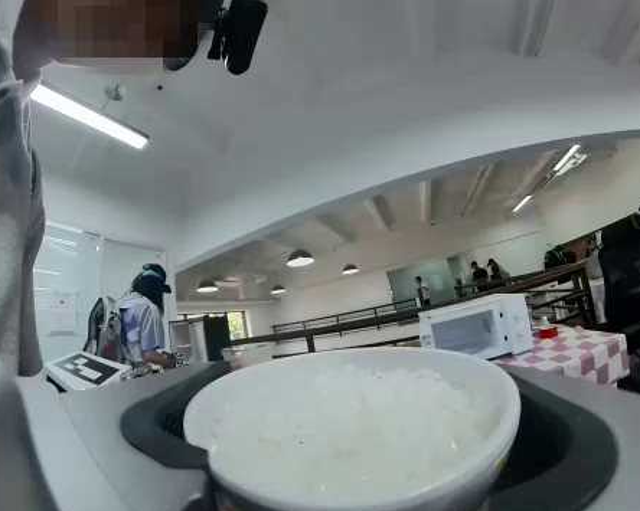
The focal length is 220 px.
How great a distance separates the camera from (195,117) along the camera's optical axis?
2.46 metres

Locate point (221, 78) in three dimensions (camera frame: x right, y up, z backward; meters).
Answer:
(-1.234, 2.082, -2.107)

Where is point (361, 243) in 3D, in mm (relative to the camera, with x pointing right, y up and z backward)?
(1310, 370, -6878)

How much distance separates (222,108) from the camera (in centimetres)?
247.6

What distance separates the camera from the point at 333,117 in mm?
2268

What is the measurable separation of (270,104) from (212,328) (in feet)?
8.96

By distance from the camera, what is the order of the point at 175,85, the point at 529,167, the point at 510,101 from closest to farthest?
the point at 510,101 < the point at 175,85 < the point at 529,167

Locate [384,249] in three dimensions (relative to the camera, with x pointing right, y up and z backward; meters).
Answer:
(1.990, 0.179, -6.569)

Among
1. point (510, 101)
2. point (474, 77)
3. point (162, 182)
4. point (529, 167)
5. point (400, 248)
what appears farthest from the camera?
point (400, 248)

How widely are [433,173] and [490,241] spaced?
5152 mm

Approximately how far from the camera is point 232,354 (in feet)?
4.91

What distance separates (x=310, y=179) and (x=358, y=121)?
83.2 cm

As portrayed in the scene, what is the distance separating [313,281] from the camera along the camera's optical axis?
280.26 inches

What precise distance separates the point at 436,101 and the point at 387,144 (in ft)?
2.48

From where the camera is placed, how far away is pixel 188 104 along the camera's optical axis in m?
2.27

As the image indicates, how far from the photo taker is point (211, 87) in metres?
2.17

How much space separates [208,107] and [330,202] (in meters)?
2.12

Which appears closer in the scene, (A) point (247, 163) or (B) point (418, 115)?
(B) point (418, 115)

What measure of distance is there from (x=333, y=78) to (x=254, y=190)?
5.739 feet

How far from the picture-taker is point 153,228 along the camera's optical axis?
9.134 feet

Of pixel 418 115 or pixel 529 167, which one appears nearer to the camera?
pixel 418 115

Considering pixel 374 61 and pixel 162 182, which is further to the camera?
pixel 162 182

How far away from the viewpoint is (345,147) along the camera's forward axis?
213.9cm
